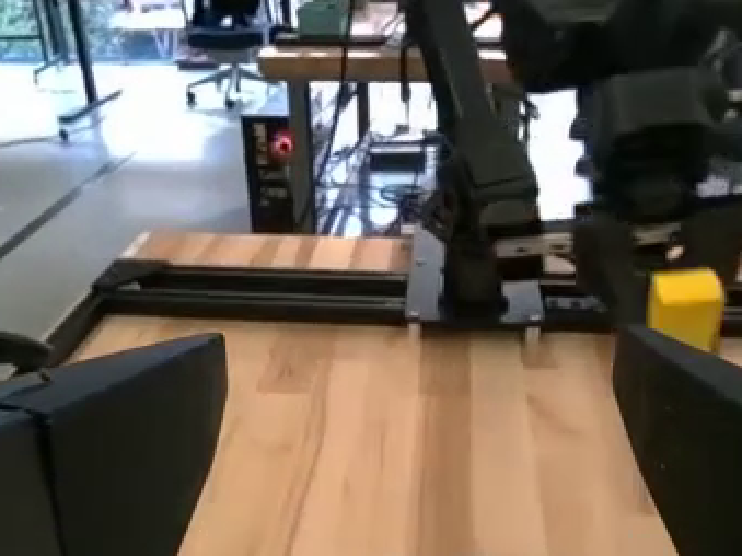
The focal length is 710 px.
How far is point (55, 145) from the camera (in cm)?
389.9
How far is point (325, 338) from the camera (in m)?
0.661
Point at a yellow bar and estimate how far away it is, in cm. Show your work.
Location: (686, 294)
Edges: (649, 305), (721, 311)
Size in the image = sqrt((721 - 649)^2 + (311 - 305)^2) = 72 px
Real size: about 3.2 cm
Depth = focal length * real size / size in the image = 710 * 3.2 / 72 = 31.6 cm
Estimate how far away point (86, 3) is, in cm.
436.0
